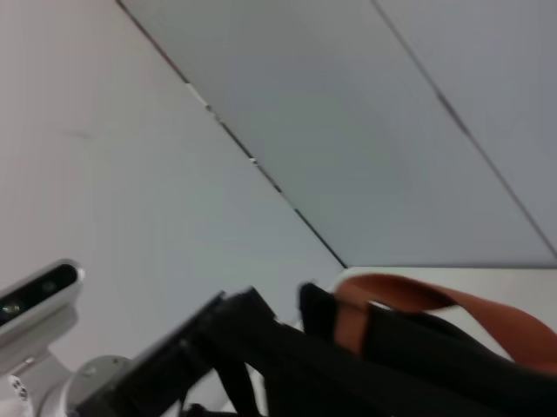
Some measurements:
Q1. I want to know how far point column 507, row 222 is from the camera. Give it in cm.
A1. About 54.4 cm.

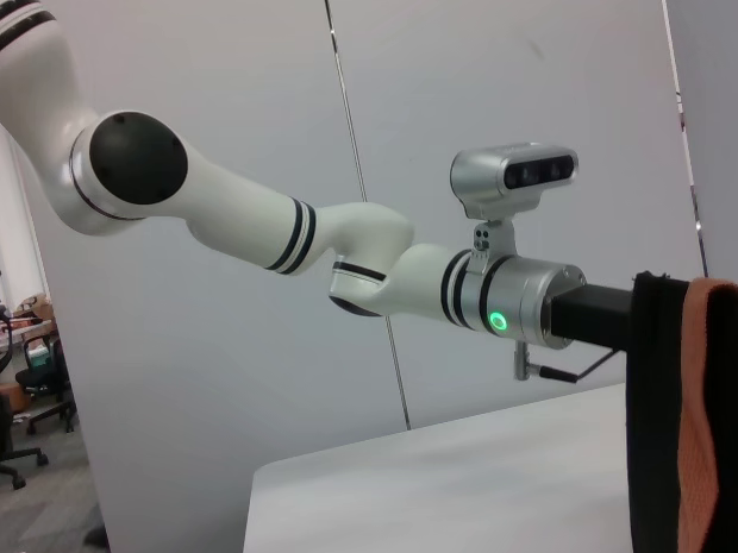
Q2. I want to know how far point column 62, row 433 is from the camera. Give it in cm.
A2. About 447.7 cm.

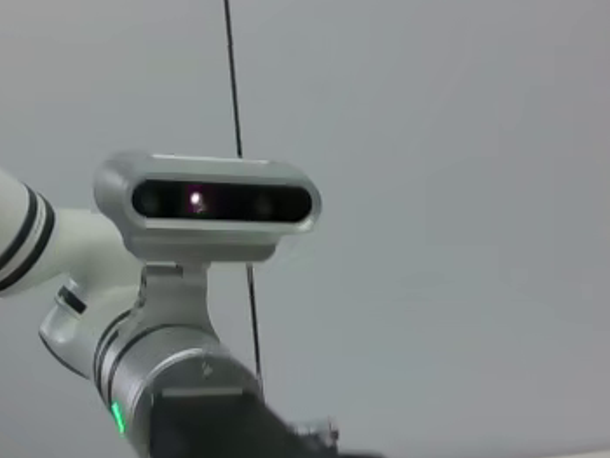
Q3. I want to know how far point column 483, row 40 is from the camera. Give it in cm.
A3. About 87.7 cm.

